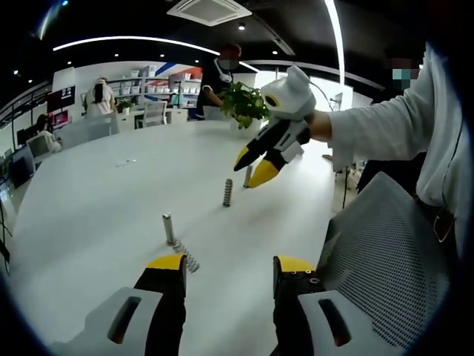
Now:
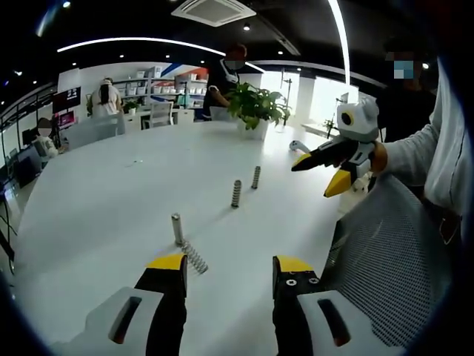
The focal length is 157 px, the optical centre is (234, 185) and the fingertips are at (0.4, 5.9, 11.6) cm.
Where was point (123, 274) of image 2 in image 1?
[117, 274]
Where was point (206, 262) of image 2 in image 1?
[197, 261]
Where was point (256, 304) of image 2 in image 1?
[254, 304]
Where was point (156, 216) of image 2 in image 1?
[149, 215]
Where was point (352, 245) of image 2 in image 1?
[344, 243]
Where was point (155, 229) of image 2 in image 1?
[147, 229]
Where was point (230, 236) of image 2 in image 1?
[222, 235]
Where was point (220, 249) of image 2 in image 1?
[212, 248]
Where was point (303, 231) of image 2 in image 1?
[297, 231]
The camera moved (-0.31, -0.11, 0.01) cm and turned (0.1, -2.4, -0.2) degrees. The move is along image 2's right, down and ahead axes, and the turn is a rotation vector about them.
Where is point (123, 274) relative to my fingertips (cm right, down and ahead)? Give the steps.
Match in image 1: (117, 274)
Lens distortion: too large to triangulate
Depth ≈ 14.9 cm
Right of the camera ≈ -15.2 cm
Down from the camera ≈ 12.3 cm
From the fingertips = (right, down, depth) − fingertips = (-15.2, 12.3, 14.9) − (0.4, 5.9, 11.6) = (-15.6, 6.4, 3.3) cm
Between the fingers? no
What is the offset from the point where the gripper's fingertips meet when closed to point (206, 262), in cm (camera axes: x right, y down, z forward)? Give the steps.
Match in image 1: (197, 261)
Lens distortion: small
With the camera's turn undone = (197, 261) rotated by (-0.1, 2.4, 0.2) degrees = (204, 261)
Disparity in x = 204 − 206 = -2 px, too small to triangulate
Depth ≈ 19.8 cm
Right of the camera ≈ -3.8 cm
Down from the camera ≈ 10.9 cm
From the fingertips = (right, down, depth) − fingertips = (-3.8, 10.9, 19.8) − (0.4, 5.9, 11.6) = (-4.2, 5.0, 8.2) cm
Between the fingers? no
